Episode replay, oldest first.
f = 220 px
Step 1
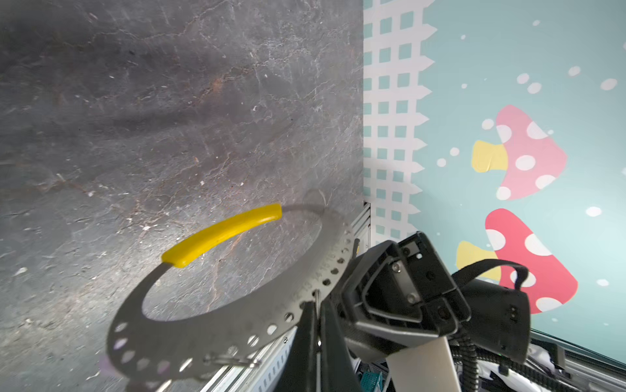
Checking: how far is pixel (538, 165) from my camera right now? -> 46.9 centimeters
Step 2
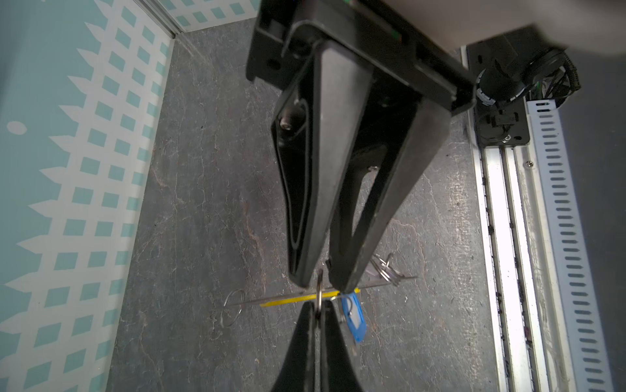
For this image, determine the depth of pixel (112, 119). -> 50.3 centimeters
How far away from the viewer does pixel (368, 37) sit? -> 7.5 centimeters
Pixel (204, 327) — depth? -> 42.4 centimeters
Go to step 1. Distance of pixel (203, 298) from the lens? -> 26.1 centimeters
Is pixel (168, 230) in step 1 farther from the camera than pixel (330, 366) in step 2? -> Yes
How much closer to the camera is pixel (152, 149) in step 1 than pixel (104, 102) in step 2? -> 28.8 centimeters
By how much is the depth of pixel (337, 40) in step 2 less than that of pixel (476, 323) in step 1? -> 12.8 centimeters
